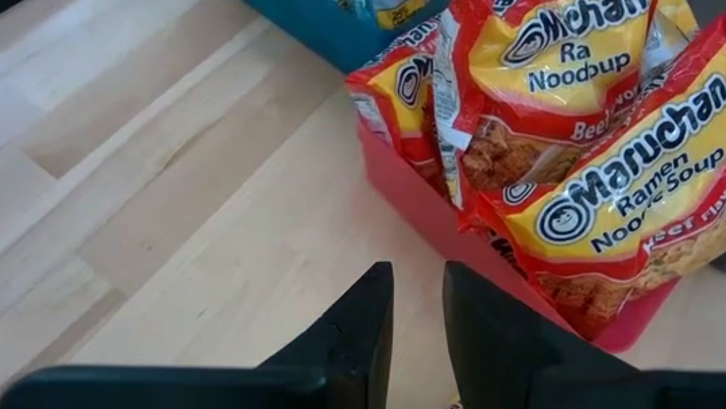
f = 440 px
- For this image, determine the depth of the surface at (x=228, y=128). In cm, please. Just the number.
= 30.7
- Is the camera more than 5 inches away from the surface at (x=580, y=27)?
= Yes
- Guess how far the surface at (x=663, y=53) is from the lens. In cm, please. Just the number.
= 20.0
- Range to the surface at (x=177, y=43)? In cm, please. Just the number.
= 33.5
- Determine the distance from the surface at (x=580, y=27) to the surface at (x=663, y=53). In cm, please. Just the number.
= 4.2
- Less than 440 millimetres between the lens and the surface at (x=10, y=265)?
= Yes
